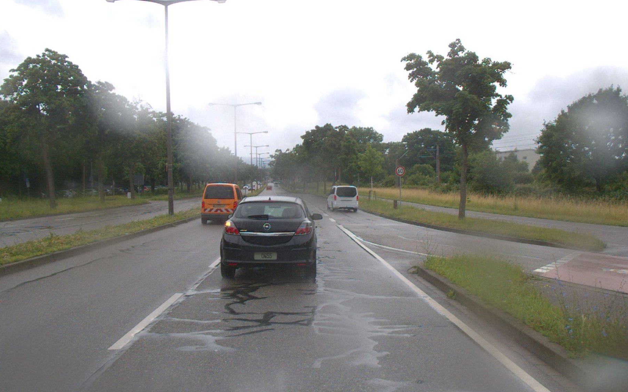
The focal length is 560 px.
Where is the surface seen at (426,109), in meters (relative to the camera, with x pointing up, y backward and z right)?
(4.32, -29.16, 5.88)

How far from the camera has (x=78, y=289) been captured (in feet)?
28.2

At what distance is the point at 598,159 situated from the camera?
54.0 meters

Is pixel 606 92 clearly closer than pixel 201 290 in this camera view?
No

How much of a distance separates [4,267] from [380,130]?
26.2 m

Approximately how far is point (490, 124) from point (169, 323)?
21.3 metres

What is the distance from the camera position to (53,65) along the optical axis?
43953 millimetres

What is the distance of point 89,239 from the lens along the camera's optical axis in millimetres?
14642

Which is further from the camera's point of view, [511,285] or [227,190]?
[227,190]

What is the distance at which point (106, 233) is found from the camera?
53.9 ft

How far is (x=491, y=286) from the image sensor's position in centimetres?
776

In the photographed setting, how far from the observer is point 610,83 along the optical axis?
2229 inches

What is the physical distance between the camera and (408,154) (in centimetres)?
3363

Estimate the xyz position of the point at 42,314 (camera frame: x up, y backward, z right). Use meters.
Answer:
(-1.40, -6.90, -3.35)

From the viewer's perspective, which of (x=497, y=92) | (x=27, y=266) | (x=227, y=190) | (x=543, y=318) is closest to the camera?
(x=543, y=318)

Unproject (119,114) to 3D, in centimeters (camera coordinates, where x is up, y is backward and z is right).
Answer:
(737, -5311, -1845)

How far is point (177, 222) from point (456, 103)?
13.1 m

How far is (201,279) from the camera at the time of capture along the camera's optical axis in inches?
345

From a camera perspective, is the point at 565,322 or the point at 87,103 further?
the point at 87,103

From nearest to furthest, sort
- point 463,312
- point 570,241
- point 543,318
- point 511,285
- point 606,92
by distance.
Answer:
1. point 543,318
2. point 463,312
3. point 511,285
4. point 570,241
5. point 606,92

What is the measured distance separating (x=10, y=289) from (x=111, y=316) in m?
2.63

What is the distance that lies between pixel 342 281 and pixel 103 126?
2064 inches

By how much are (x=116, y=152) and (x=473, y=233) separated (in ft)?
178
